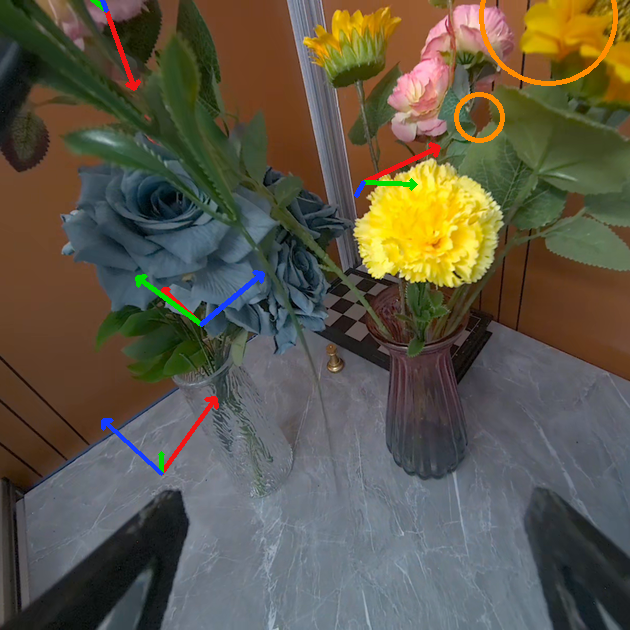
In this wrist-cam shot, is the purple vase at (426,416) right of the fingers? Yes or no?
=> Yes
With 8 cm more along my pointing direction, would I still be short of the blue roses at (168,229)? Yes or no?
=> Yes
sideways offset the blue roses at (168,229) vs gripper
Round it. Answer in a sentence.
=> Compared with the fingertips, the blue roses at (168,229) sit off to the side by 9 cm to the left.
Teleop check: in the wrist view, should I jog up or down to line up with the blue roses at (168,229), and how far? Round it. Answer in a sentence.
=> The up/down offset of the blue roses at (168,229) from the tool axis, in the end effector's frame, is 4 cm up.
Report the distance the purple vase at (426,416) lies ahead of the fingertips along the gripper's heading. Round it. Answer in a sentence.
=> The axial distance from the jaws to the purple vase at (426,416) is 22 cm.
